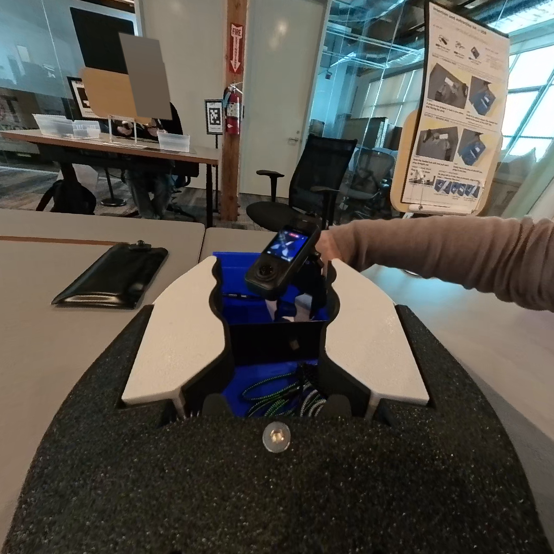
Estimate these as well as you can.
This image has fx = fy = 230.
Q1. what depth is the surface at x=97, y=342 at
I need it in m.
A1. About 0.31 m from the camera.

Q2. distance camera the surface at x=171, y=29
I need it in m.
A2. About 2.72 m.

Q3. i need the depth for the surface at x=525, y=146
I need it in m.
A3. Close to 3.59 m.

Q4. How far off is the surface at x=97, y=342 from the surface at x=151, y=136? I need it in m.
A4. roughly 1.96 m

Q5. How far back from the lens is the surface at x=16, y=17? I need it in m.
A5. The surface at x=16, y=17 sits about 2.58 m away.

Q6. Give the depth of the surface at x=105, y=456 relative to the camera. I need it in m.
A6. 0.05 m.

